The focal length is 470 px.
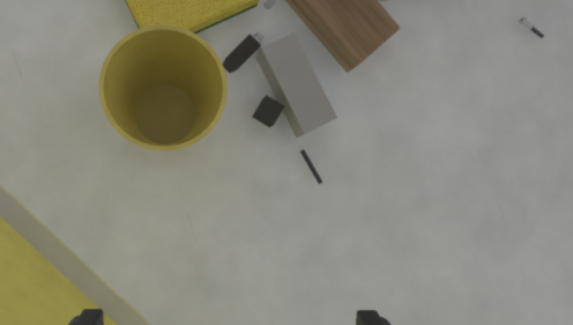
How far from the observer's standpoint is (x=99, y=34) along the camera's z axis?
384mm

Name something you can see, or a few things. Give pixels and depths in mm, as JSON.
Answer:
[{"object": "block", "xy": [340, 10], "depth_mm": 407}, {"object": "cube", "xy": [268, 111], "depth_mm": 397}, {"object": "plug", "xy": [243, 52], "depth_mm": 408}, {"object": "cup", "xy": [163, 88], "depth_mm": 390}]

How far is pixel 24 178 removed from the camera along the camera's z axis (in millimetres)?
361

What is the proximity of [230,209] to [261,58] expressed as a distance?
0.432 ft

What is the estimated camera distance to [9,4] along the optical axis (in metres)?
0.367

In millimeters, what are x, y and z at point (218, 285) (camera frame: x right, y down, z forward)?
(-58, 103, 395)

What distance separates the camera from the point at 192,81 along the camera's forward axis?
363 millimetres

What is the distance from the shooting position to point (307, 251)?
1.363 feet

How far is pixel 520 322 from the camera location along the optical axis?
0.459m

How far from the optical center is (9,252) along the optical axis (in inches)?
33.90

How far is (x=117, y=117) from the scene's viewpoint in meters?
0.303

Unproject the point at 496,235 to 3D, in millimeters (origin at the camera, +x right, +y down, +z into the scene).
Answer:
(186, 66, 460)
